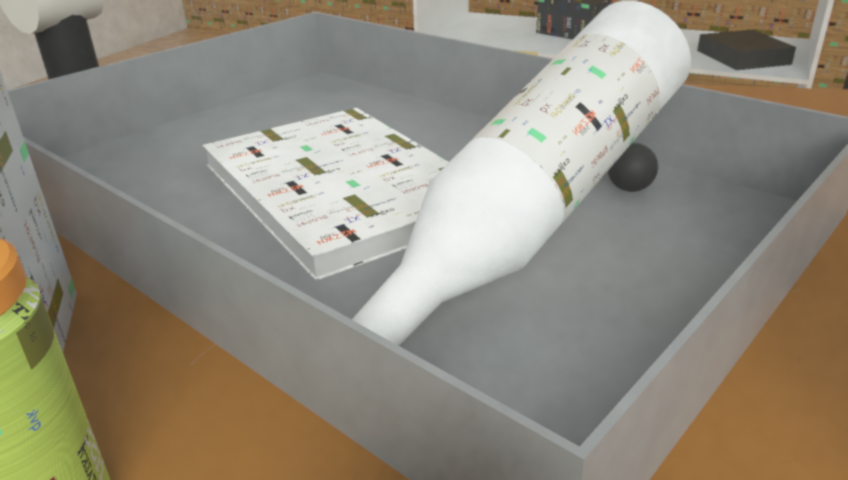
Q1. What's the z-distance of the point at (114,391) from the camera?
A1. Roughly 39.0 cm.

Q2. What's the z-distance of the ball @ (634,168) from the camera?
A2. Roughly 54.8 cm.

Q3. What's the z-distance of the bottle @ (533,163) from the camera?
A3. Roughly 39.9 cm.

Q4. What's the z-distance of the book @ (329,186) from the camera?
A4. Roughly 55.2 cm.

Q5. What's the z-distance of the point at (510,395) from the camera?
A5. Roughly 37.4 cm.

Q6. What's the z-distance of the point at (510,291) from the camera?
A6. Roughly 45.7 cm.

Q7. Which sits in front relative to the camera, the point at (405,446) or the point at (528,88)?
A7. The point at (405,446).

